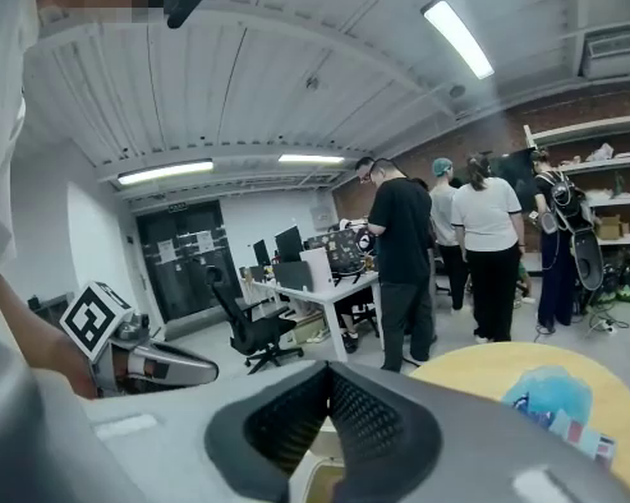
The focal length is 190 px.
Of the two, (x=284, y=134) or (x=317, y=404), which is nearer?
(x=317, y=404)

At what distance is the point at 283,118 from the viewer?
240.0 centimetres

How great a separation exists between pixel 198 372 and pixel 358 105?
3211 millimetres

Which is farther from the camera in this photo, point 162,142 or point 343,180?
point 343,180

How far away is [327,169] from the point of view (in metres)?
4.461

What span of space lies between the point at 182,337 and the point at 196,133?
11.714 feet

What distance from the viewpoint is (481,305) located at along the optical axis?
1204 millimetres

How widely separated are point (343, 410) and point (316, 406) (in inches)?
0.57

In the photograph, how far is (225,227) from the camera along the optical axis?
4.331 m

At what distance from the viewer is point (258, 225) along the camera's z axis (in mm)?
4686

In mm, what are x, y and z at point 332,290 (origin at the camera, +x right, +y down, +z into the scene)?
(126, 276, 1344)

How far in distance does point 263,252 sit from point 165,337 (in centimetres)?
289.4

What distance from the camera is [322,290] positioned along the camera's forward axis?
137.0 cm

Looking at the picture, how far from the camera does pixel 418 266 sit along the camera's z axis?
1073mm

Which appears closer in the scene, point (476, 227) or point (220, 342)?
point (476, 227)

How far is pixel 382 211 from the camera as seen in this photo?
1058 millimetres

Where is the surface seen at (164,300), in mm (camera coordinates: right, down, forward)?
(-3294, 1003, 3557)

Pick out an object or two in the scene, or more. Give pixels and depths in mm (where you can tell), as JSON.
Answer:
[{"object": "table", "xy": [463, 373], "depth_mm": 362}, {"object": "bin", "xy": [320, 493]}]
